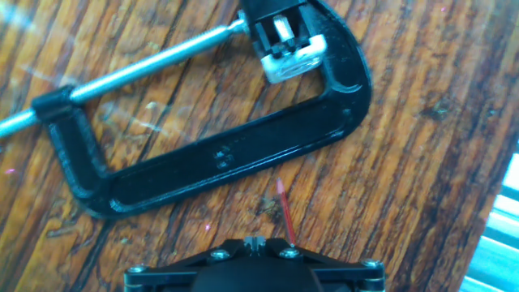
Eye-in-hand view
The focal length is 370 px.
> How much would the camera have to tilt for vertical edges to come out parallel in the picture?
Roughly 85 deg.
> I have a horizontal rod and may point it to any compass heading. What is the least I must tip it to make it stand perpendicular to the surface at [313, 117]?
Roughly 85 deg.
